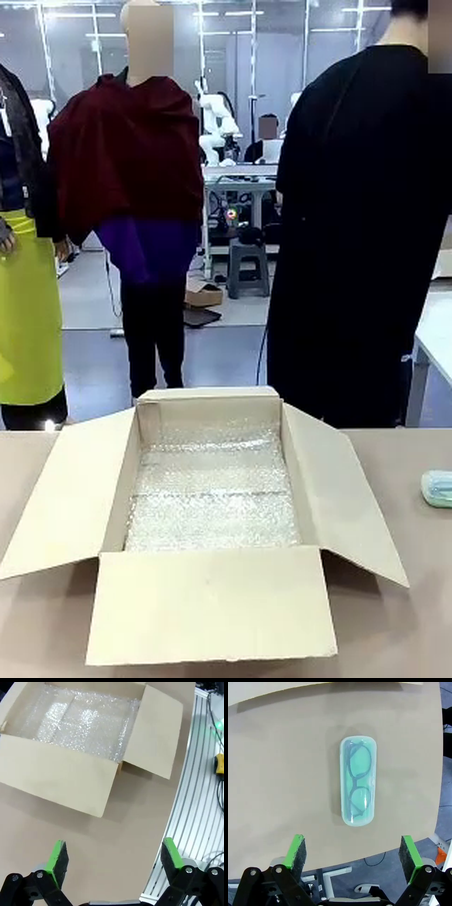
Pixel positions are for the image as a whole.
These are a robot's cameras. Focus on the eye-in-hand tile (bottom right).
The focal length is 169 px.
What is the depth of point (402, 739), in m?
0.303
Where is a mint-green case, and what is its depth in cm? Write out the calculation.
Location: (357, 781)
Edges: (358, 735), (358, 826)
Size in pixels = 826 - 735 = 91 px
Real size: about 16.5 cm
Depth = focal length * real size / size in pixels = 169 * 16.5 / 91 = 30.6 cm
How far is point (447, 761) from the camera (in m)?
1.387
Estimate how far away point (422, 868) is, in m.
0.093
